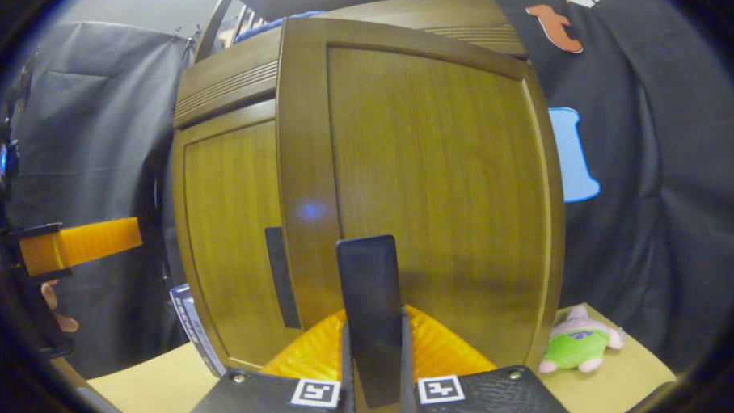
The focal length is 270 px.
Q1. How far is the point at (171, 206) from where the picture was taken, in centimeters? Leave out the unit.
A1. 63.5

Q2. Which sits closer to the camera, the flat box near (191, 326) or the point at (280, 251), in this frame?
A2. point at (280, 251)

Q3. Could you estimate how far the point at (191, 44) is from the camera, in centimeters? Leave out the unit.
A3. 72.4

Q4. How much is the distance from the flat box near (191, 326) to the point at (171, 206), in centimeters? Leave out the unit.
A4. 44.6

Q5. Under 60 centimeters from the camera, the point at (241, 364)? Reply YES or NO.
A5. YES

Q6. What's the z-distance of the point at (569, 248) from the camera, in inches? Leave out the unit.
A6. 22.3

